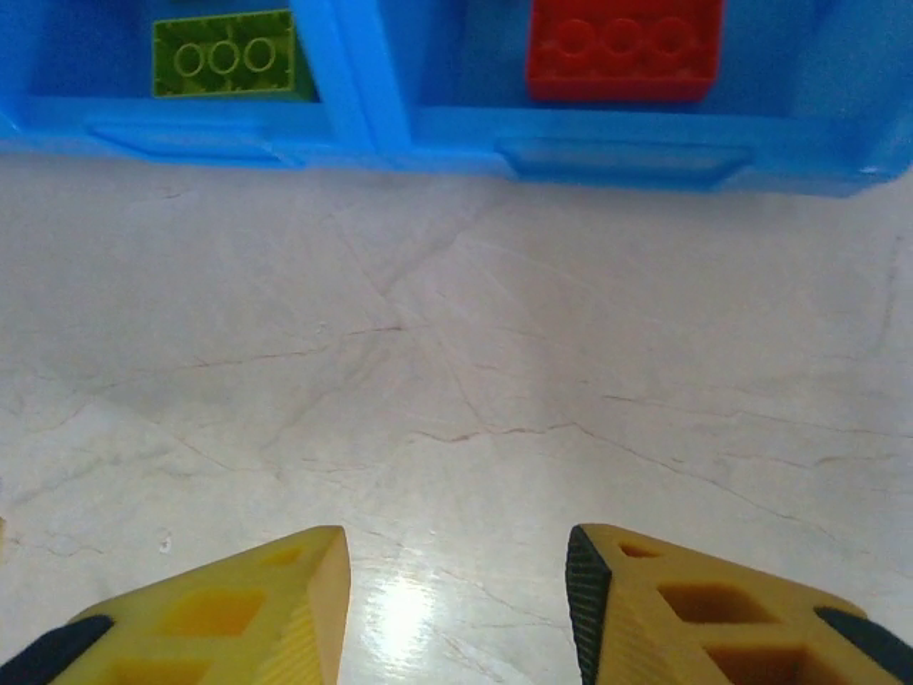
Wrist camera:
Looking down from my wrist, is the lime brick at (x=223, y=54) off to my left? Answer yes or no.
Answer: yes
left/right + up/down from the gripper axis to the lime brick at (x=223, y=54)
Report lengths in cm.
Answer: left by 10 centimeters; up by 8 centimeters
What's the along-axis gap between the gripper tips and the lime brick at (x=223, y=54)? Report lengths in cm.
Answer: 19 centimeters
